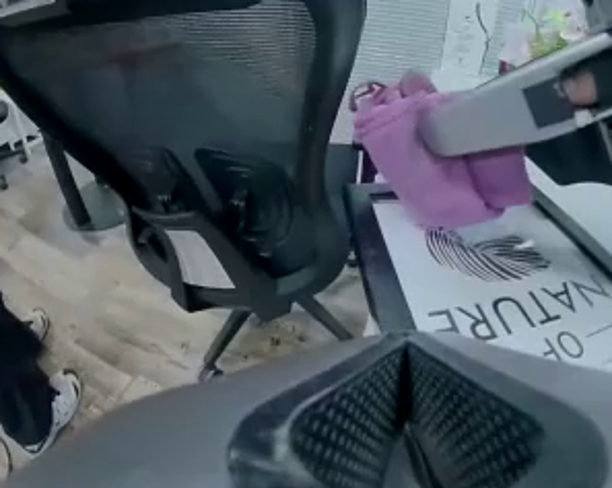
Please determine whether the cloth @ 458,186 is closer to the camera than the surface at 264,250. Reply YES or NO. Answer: YES
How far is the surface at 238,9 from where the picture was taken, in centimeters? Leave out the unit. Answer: 22.2
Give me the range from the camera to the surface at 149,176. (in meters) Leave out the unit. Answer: 0.554
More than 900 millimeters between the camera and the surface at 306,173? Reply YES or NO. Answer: NO
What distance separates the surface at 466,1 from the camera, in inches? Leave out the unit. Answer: 20.0
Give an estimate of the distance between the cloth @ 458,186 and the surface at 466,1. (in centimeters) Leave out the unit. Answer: 68.4
